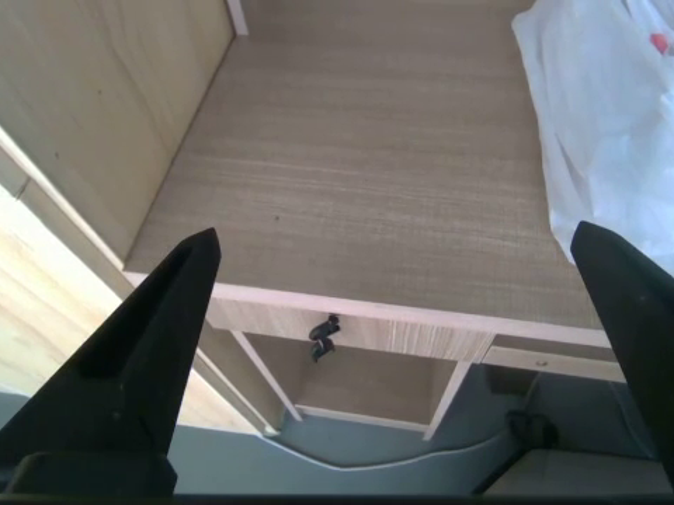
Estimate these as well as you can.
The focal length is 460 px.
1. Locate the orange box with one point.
Not in frame
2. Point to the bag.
(646, 155)
